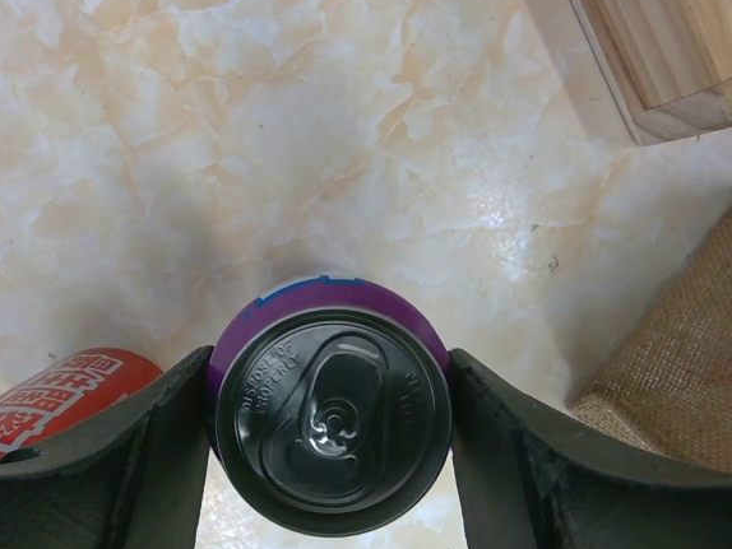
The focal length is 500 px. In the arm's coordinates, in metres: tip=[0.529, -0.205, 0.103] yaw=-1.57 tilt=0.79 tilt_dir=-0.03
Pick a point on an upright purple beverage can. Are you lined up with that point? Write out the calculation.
Upright purple beverage can: pixel (330, 419)
Spot straight below the gripper: (333, 362)
Error right in the image ≈ -0.001 m
Error up in the image ≈ -0.006 m
Image right, in the arm's axes = (cos(yaw), sin(yaw)) = (cos(-1.57), sin(-1.57)) = (0.001, -1.000)
Image up, in the arm's axes = (-sin(yaw), cos(yaw)) = (1.000, 0.001)
Move = error right · image right + error up · image up = -0.001 · (0.001, -1.000) + (-0.006) · (1.000, 0.001) = (-0.006, 0.001) m
New position = tip + move = (0.529, -0.205) + (-0.006, 0.001) = (0.523, -0.204) m
Length of the move = √((-0.006)² + 0.001²) = 0.006 m
Lined up (within 0.02 m)? 0.006 < 0.02, so yes
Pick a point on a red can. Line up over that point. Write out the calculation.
Red can: pixel (43, 406)
Spot straight below the gripper: (333, 362)
Error right in the image ≈ -0.087 m
Error up in the image ≈ -0.013 m
Image right, in the arm's axes = (cos(yaw), sin(yaw)) = (cos(-1.57), sin(-1.57)) = (0.001, -1.000)
Image up, in the arm's axes = (-sin(yaw), cos(yaw)) = (1.000, 0.001)
Move = error right · image right + error up · image up = -0.087 · (0.001, -1.000) + (-0.013) · (1.000, 0.001) = (-0.013, 0.087) m
New position = tip + move = (0.529, -0.205) + (-0.013, 0.087) = (0.516, -0.118) m
Length of the move = √((-0.013)² + 0.087²) = 0.088 m
Lined up to begin with (within 0.02 m)? 0.088 ≥ 0.02, so no
